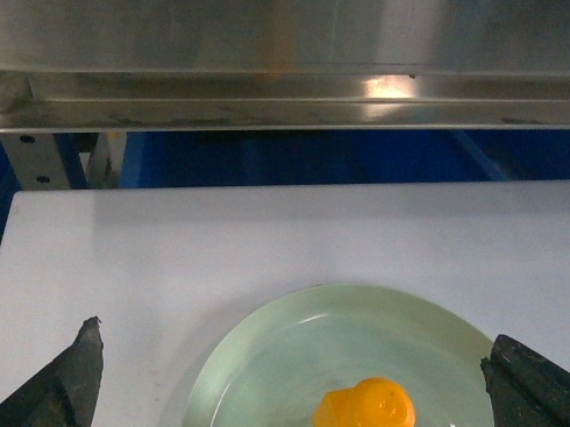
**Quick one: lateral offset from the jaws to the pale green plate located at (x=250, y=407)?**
It comes to 7 millimetres left.

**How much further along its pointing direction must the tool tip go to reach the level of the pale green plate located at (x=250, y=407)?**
Around 86 millimetres to go.

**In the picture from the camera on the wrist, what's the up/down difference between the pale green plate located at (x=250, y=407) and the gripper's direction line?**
Approximately 114 millimetres down.

